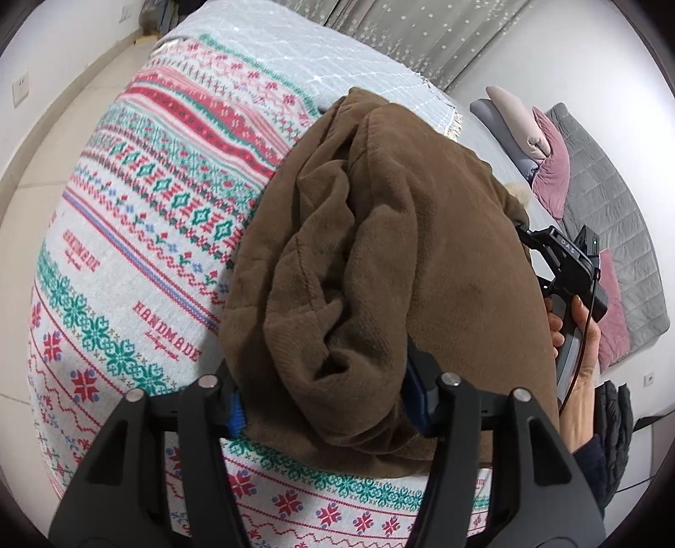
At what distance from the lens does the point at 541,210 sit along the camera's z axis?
953 millimetres

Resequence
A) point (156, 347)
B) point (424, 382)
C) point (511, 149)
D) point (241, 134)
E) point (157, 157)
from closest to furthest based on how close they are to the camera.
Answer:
point (424, 382) → point (156, 347) → point (157, 157) → point (241, 134) → point (511, 149)

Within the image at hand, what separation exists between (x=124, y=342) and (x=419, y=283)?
0.15 meters

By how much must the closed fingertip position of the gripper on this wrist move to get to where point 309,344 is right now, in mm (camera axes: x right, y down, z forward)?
(-5, -10, -50)

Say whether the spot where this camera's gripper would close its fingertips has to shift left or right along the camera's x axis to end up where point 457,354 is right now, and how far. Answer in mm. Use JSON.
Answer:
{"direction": "right", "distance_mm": 70}

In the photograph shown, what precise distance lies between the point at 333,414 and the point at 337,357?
0.02 meters

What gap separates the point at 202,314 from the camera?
12.1 cm

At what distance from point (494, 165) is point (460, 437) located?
3.016 ft

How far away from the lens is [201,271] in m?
0.13

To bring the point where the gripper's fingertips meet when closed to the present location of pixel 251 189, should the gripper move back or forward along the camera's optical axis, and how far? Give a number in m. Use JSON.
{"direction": "forward", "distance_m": 0.042}

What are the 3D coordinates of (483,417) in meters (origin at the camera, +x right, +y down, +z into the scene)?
(0.049, 0.048, 0.060)

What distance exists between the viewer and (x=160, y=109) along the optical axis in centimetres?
15.9

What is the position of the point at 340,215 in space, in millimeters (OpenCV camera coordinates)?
(6, -22, 110)

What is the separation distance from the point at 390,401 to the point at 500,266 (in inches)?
5.35

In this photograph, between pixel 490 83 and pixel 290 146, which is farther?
pixel 490 83

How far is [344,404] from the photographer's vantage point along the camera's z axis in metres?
0.07

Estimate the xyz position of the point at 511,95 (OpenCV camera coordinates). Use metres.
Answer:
(1.175, -1.088, 1.045)

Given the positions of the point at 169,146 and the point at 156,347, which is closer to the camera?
the point at 156,347

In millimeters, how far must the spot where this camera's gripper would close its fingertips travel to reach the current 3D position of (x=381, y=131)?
118

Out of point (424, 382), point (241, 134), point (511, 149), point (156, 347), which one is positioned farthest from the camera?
point (511, 149)

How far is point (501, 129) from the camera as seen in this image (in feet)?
3.69

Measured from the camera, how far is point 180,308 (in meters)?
0.12

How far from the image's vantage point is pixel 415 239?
0.10 metres

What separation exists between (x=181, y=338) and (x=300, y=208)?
0.09 meters

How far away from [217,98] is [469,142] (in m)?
0.74

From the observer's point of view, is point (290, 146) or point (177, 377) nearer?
point (177, 377)

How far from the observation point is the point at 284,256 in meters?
0.10
